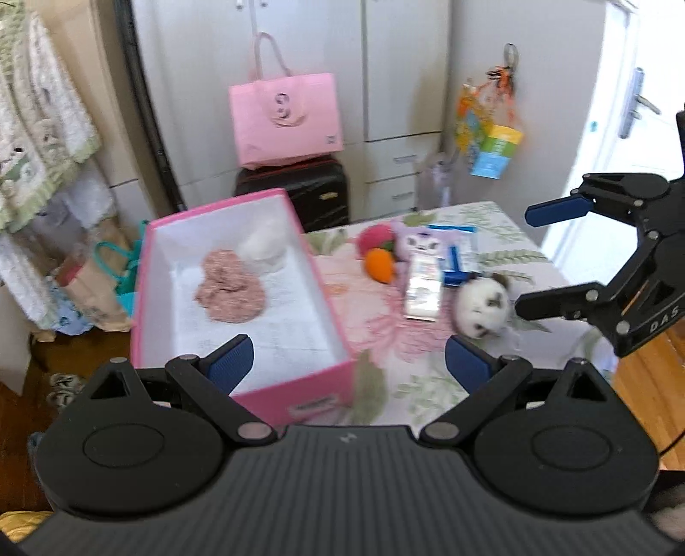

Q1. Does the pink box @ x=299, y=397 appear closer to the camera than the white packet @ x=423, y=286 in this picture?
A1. yes

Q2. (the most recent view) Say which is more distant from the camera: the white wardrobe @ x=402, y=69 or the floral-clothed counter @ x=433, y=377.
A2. the white wardrobe

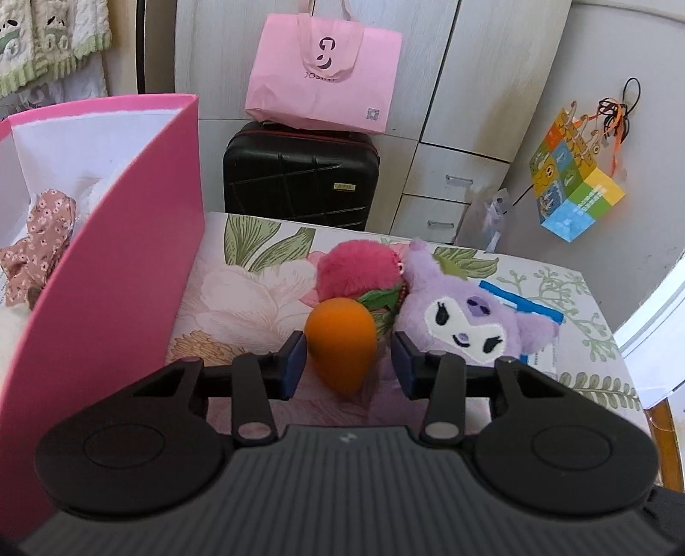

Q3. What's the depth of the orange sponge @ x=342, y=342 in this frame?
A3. 15.8 cm

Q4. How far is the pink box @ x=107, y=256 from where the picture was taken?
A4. 9.1 cm

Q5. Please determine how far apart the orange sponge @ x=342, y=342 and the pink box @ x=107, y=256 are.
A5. 11.5 cm

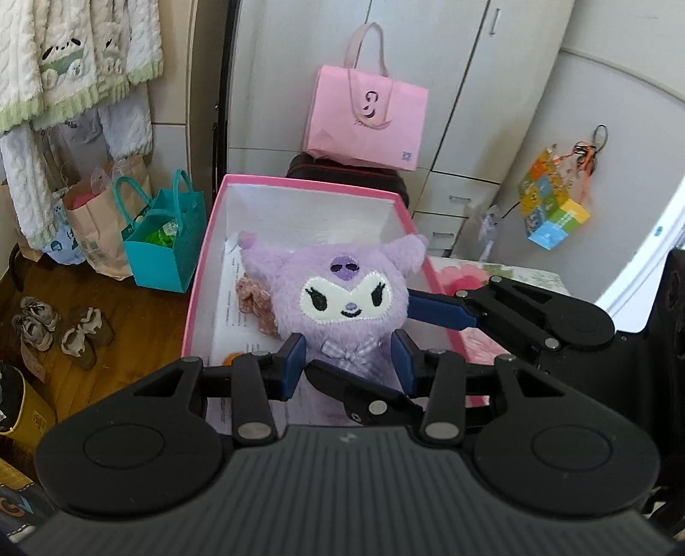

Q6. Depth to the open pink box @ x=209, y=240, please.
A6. 26.5 cm

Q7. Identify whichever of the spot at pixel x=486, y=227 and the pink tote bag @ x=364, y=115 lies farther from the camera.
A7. the spot at pixel x=486, y=227

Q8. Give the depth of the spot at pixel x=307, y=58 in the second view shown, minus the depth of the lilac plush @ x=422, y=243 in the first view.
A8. 13.9 cm

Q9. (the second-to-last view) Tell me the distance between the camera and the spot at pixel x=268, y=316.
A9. 19.7 cm

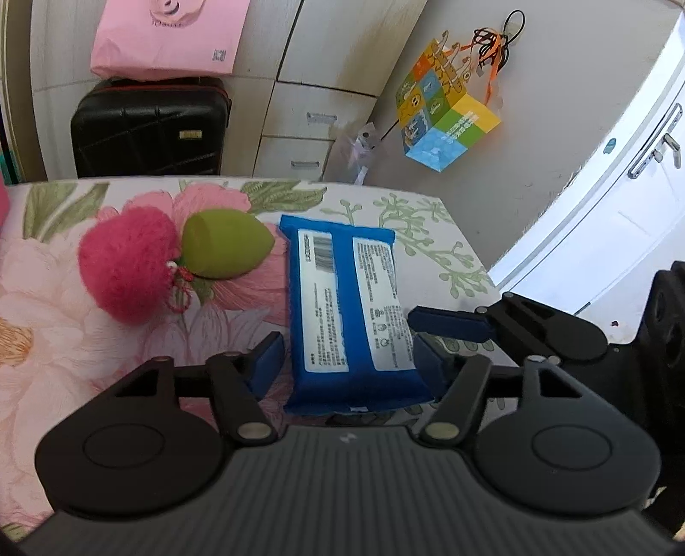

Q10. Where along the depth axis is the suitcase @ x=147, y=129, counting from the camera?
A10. 49.1 cm

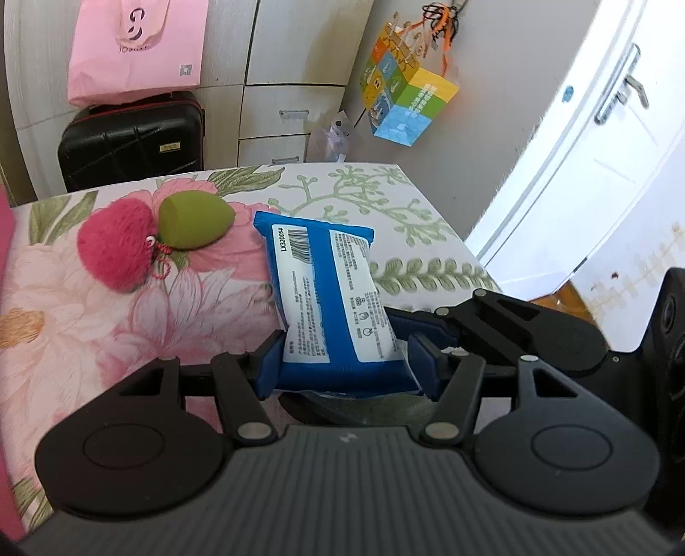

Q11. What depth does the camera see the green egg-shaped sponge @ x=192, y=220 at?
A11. 19.2 cm

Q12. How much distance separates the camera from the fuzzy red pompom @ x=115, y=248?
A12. 15.3 cm

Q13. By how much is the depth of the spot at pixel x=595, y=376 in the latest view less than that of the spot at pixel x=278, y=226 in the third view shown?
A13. 27.3 cm

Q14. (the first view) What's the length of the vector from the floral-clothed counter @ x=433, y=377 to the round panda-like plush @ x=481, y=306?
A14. 9.9 cm

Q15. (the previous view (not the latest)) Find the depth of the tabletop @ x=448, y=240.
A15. 29.4 cm

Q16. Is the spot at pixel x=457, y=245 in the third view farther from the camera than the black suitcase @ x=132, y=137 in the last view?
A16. yes

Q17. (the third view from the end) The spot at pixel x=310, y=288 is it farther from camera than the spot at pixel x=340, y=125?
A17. no

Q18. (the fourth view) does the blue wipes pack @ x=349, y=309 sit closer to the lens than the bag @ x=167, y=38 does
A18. yes

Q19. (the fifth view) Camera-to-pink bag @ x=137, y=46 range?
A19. 43.6 cm

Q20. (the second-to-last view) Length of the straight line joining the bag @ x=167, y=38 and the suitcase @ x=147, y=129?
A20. 18.9 cm

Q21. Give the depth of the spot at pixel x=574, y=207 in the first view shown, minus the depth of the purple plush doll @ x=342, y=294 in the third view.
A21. 2.7 cm

